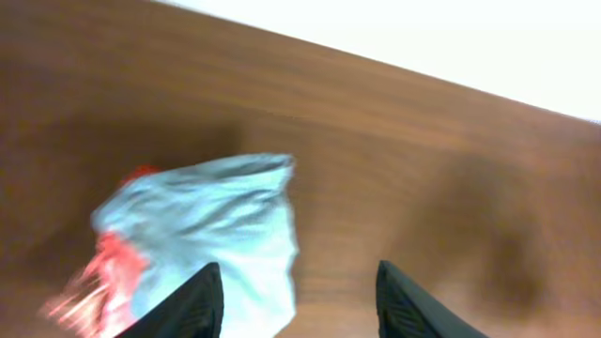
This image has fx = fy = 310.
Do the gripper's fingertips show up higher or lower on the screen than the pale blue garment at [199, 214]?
Lower

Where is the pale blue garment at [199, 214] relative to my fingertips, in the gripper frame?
10.0 cm to the left; 10.0 cm down; 18.0 cm forward

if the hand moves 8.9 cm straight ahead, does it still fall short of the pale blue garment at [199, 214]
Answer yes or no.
Yes

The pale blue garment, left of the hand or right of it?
Left

